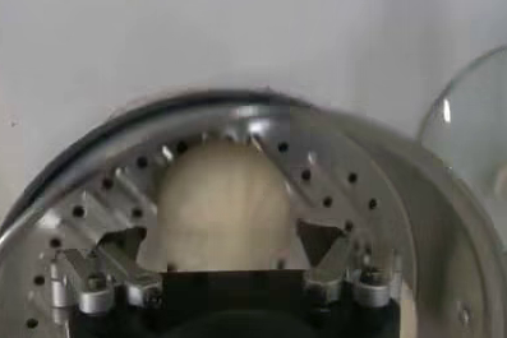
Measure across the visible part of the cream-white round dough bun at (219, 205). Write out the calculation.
Actual size ≈ 7.8 cm
Edge pixels: (159, 207), (289, 204)
Apparent size = √((289 − 159)² + (207 − 204)²) = 130 px
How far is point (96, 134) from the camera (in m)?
0.225
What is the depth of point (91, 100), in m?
0.374
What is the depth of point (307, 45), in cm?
40.7
